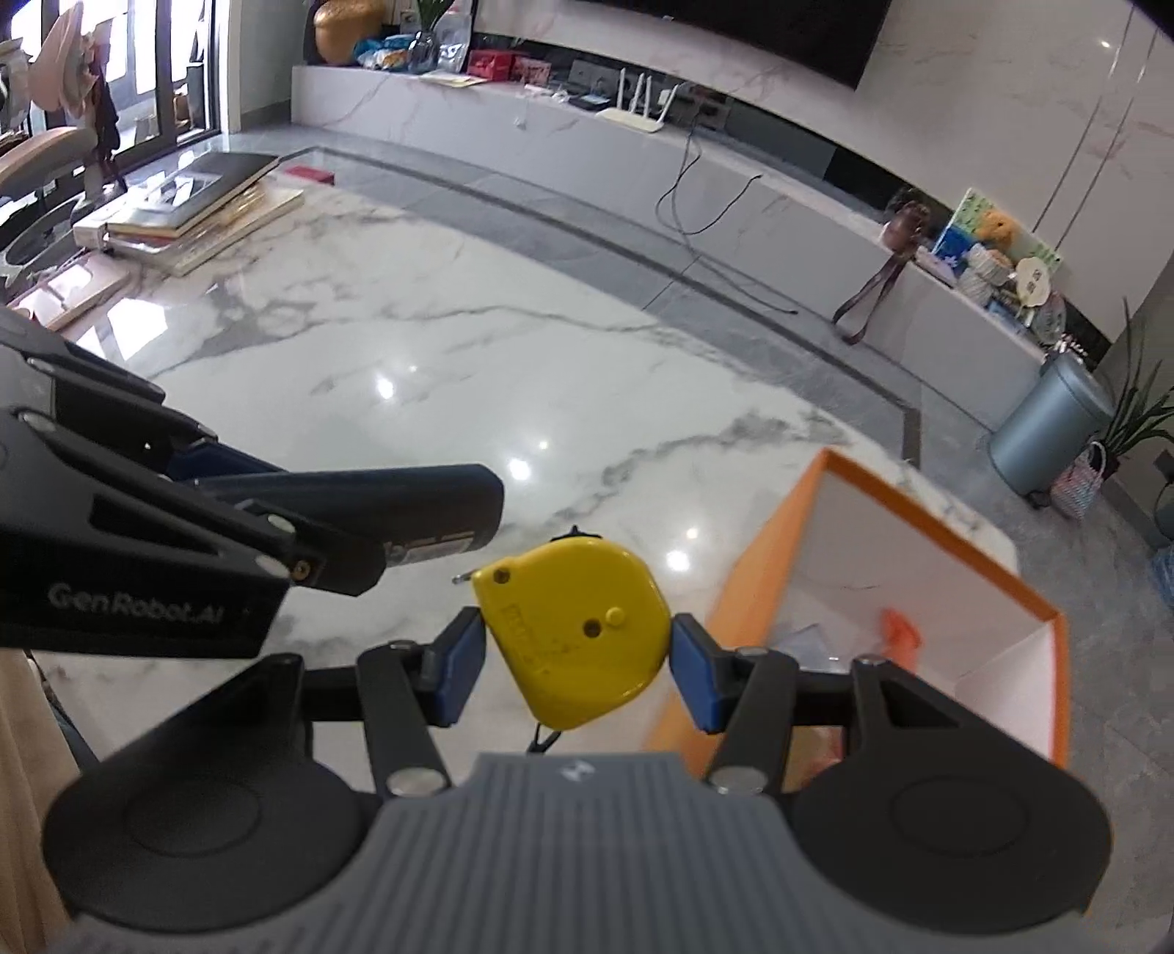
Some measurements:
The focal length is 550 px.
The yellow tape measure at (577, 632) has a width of 1.7 inches.
